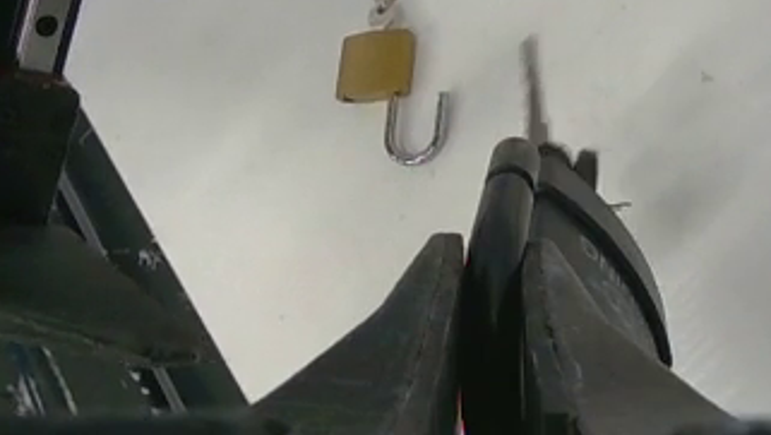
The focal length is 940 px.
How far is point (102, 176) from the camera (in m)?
0.536
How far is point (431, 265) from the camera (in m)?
0.128
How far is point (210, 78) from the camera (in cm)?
50.6
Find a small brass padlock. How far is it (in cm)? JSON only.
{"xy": [375, 58], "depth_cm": 43.6}
